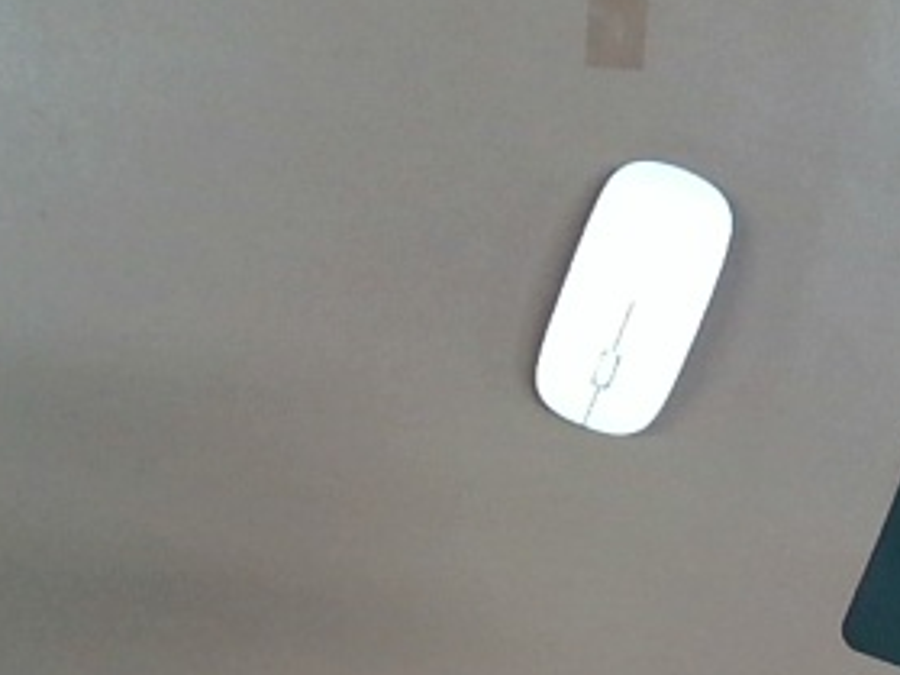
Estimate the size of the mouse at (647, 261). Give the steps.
True size: about 11.4 cm
Opposite edges: (583, 427), (684, 168)
Size in pixels = sqrt((684 - 583)^2 + (427 - 168)^2) = 278 px
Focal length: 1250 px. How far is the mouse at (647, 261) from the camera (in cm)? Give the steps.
Depth = focal length * true size / size in pixels = 1250 * 11.4 / 278 = 51.3 cm
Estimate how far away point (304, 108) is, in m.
0.518
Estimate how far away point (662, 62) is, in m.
0.510
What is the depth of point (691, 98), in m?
0.512
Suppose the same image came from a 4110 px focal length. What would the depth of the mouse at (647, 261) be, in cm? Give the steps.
Depth = focal length * true size / size in pixels = 4110 * 11.4 / 278 = 168.5 cm
